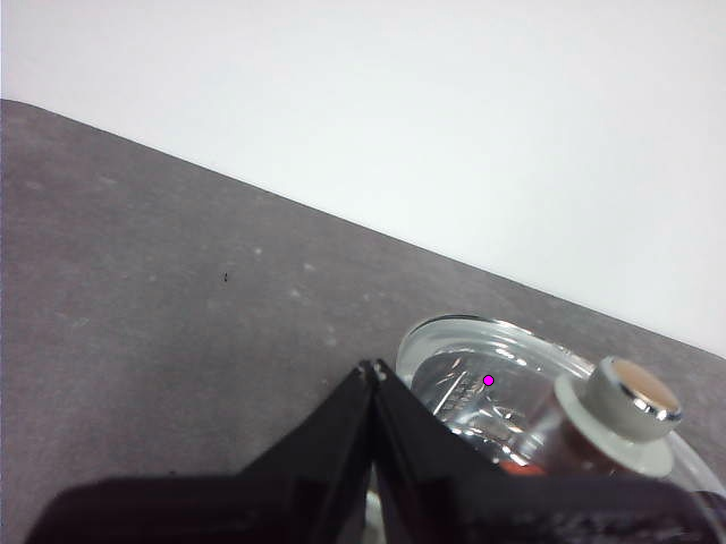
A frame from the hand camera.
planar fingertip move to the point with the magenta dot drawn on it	right 3.5 inches, down 5.6 inches
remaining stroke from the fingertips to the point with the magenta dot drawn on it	8.8 inches
